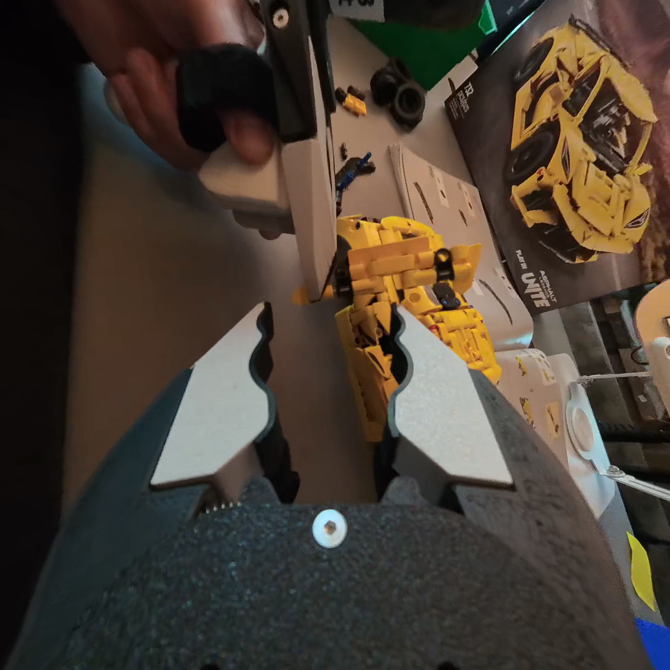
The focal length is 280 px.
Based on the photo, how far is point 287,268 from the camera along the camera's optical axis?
0.216m

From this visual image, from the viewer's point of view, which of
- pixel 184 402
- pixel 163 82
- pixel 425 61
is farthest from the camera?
pixel 425 61

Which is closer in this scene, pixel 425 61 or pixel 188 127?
pixel 188 127

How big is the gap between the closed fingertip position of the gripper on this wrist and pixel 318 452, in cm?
10.2

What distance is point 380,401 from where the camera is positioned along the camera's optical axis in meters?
0.191

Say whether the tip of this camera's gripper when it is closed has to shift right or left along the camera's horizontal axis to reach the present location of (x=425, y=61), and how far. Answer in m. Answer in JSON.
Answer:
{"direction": "right", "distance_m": 0.132}

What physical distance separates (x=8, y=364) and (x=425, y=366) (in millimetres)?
157

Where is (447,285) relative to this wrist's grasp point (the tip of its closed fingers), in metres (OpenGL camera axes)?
(0.088, 0.023, -0.067)

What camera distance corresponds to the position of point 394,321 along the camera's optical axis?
12.5 cm

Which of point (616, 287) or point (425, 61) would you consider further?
point (425, 61)

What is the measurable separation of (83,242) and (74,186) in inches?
1.13

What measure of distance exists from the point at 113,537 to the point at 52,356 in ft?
0.359

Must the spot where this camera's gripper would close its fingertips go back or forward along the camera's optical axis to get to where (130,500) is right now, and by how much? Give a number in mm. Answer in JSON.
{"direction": "back", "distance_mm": 95}

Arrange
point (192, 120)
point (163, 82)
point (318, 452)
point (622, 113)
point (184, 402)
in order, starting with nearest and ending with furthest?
point (184, 402) < point (192, 120) < point (163, 82) < point (318, 452) < point (622, 113)

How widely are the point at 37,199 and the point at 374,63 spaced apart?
1.425 feet

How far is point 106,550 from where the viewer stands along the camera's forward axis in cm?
5.0

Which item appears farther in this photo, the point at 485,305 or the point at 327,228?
the point at 485,305

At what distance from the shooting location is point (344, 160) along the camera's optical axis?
289 millimetres

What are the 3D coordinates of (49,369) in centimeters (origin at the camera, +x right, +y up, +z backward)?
(-12.0, -1.4, -11.8)

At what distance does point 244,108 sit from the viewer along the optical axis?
110 mm

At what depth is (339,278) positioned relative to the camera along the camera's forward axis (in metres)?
0.137

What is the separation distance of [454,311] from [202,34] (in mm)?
200

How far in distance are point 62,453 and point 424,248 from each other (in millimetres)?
183

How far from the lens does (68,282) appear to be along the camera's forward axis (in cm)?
13.3

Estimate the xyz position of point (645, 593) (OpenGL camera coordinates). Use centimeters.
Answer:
(45.3, -37.8, -41.1)

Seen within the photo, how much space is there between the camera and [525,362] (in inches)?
13.53

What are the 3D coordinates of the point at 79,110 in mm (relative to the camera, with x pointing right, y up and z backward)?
(-143, 125, -157)
